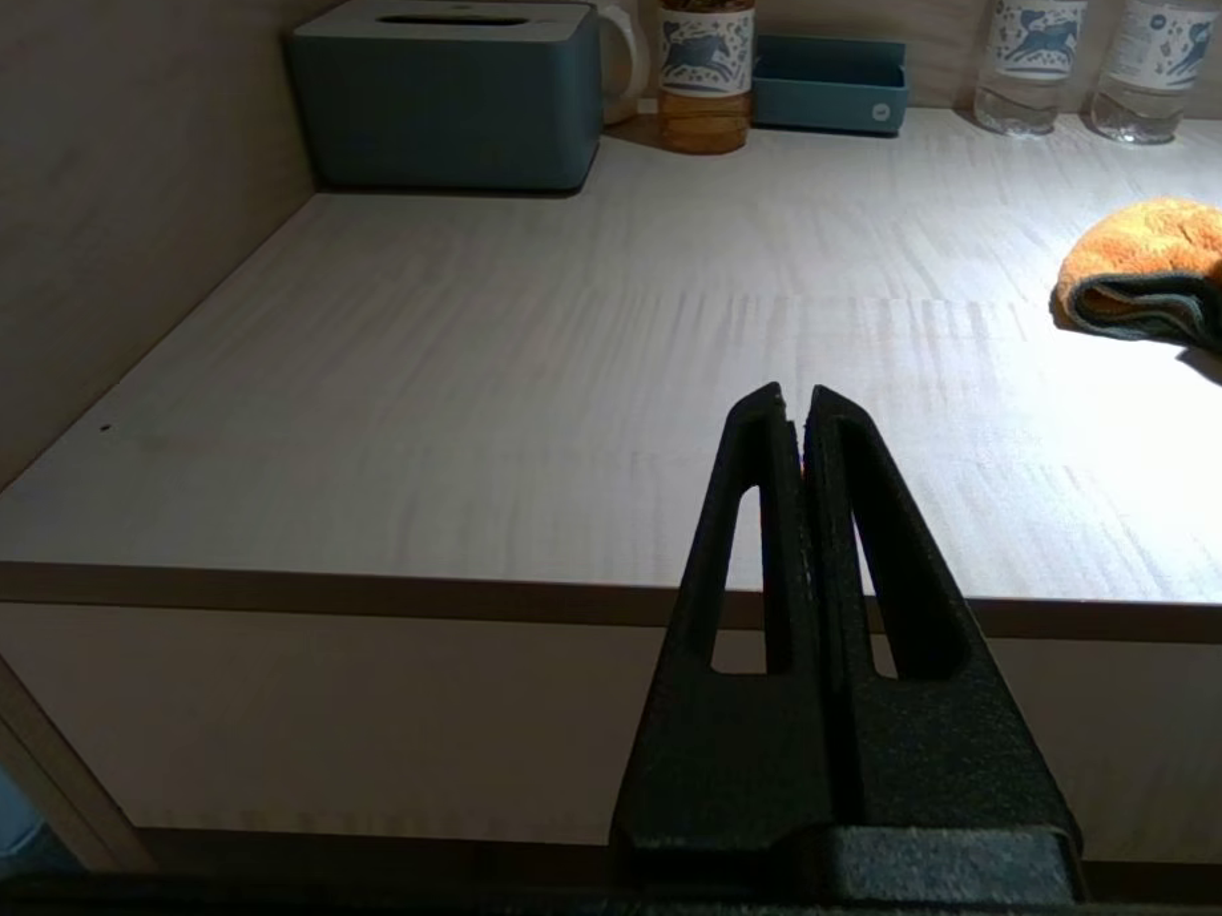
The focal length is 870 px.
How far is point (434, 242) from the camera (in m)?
0.468
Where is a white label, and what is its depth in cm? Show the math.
Location: (1161, 47)
Endpoints: (1122, 30), (1203, 57)
Span in the image = sqrt((1203 - 1122)^2 + (57 - 30)^2) = 85 px
Actual span ≈ 6.0 cm
Distance from the camera = focal length * actual span / span in the image = 870 * 6.0 / 85 = 61.4 cm
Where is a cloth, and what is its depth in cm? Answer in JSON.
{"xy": [1161, 273], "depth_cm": 40.5}
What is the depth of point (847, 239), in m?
0.486
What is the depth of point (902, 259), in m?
0.466
